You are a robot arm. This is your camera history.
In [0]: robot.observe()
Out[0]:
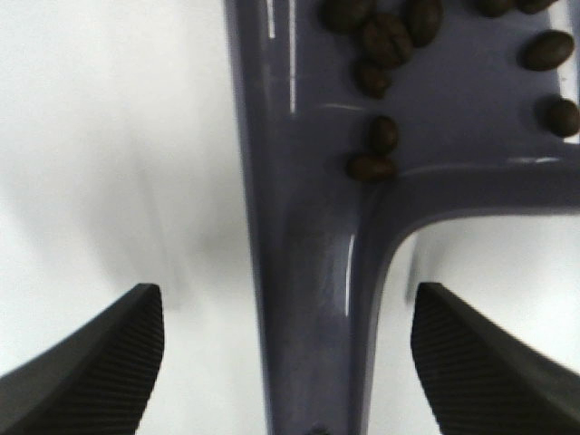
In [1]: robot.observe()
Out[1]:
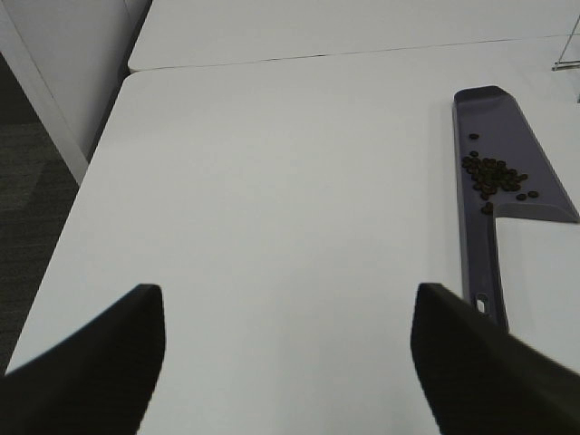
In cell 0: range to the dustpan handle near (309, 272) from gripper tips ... 3.1 centimetres
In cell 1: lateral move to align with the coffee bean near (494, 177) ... Right: 23.2 centimetres
